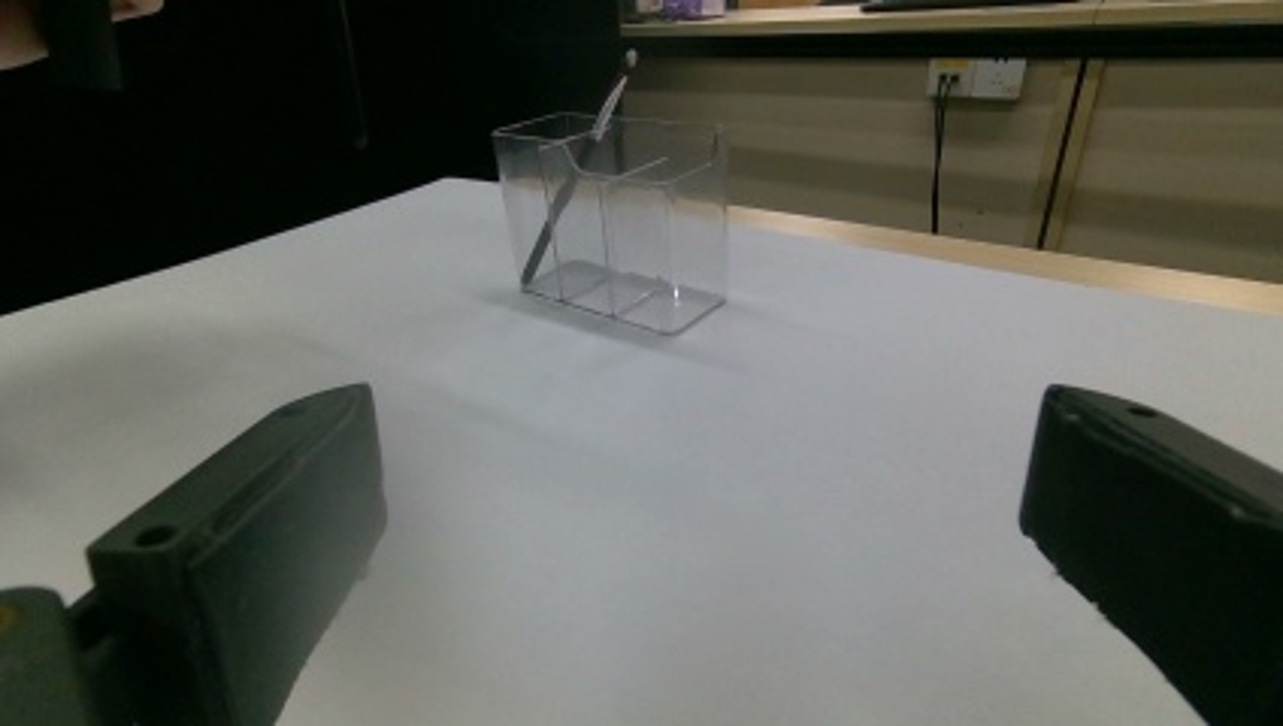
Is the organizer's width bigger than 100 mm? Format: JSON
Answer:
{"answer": true}
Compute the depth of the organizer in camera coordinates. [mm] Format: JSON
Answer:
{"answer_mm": 339}
